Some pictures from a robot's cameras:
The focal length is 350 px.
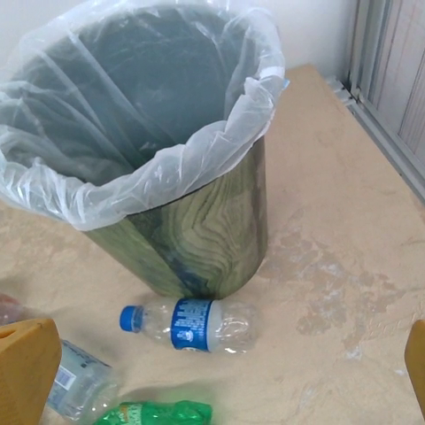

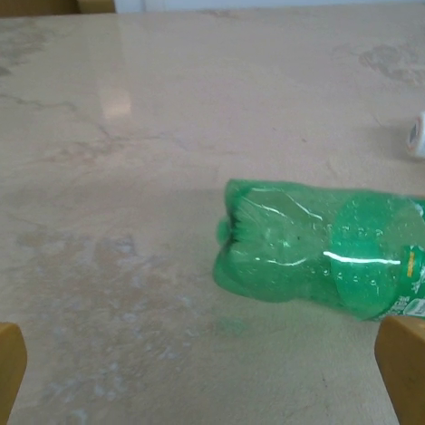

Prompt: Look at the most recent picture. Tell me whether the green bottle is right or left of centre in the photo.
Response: right

